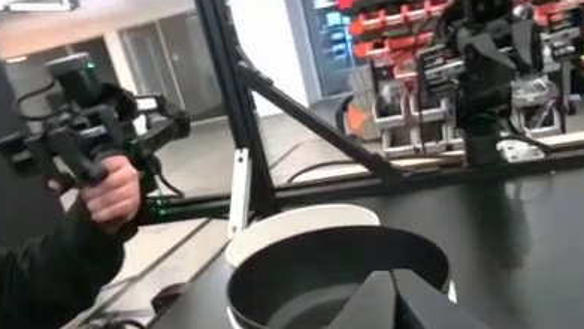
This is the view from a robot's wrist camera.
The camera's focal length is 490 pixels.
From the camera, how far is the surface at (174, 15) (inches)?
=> 179.9 in.
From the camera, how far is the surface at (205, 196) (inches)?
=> 34.7 in.
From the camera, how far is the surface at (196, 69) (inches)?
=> 184.0 in.
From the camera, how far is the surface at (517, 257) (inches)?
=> 17.7 in.
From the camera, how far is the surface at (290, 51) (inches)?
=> 187.2 in.
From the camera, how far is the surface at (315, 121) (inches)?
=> 29.3 in.
